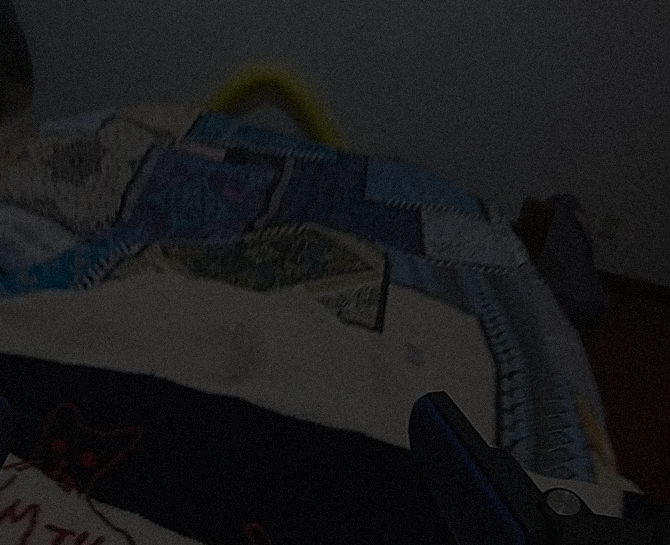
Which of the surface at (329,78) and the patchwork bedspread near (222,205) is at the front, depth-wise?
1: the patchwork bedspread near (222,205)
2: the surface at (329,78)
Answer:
1
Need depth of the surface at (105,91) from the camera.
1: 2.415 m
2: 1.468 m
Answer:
2
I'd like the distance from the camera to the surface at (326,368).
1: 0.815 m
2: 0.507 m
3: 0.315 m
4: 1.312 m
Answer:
3
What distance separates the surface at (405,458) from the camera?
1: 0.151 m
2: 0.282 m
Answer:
2
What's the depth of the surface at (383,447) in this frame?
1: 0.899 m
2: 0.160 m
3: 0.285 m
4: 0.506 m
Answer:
3
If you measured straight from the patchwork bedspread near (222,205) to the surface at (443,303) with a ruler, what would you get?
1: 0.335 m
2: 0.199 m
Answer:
1
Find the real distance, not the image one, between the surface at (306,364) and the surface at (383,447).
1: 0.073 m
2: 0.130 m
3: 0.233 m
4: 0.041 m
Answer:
1
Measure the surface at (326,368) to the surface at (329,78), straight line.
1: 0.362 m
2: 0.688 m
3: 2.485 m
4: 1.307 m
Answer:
4
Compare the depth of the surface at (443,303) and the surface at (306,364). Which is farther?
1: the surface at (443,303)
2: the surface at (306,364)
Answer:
1
